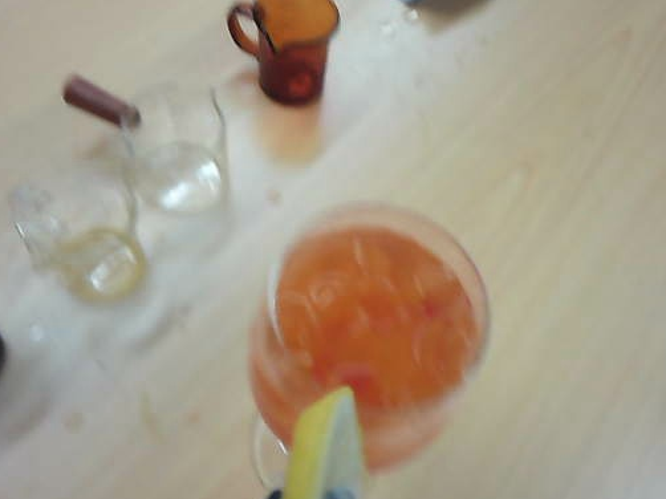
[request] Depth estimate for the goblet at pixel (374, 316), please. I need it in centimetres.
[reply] 19.1 centimetres
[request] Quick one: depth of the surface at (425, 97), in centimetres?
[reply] 48.4 centimetres
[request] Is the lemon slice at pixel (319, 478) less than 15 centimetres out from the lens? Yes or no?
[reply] Yes
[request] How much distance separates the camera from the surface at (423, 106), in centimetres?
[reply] 47.9 centimetres
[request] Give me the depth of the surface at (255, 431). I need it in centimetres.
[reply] 34.5 centimetres
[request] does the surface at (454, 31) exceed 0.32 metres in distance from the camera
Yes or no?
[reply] Yes
